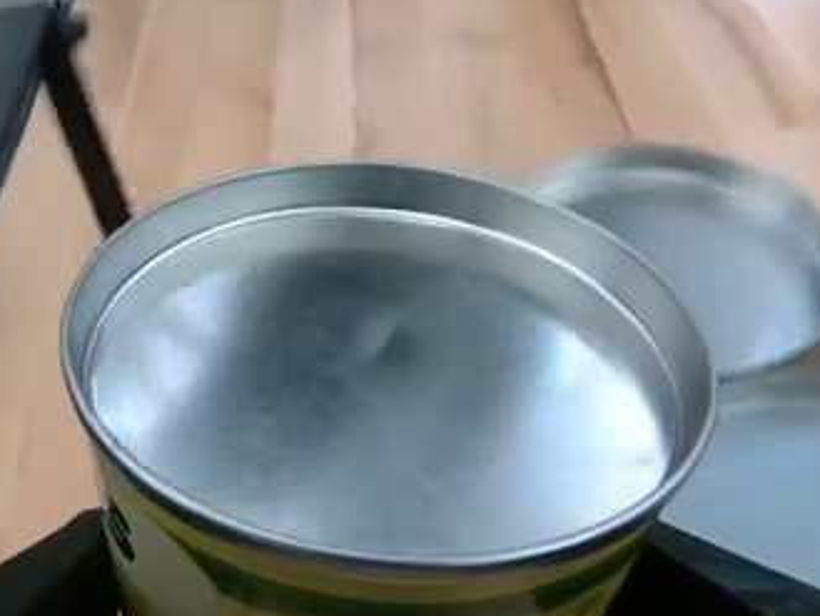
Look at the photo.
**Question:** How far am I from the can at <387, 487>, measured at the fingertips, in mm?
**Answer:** 32

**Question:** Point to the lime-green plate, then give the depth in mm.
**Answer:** not in frame

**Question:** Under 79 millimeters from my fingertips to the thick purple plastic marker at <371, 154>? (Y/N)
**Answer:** not in frame

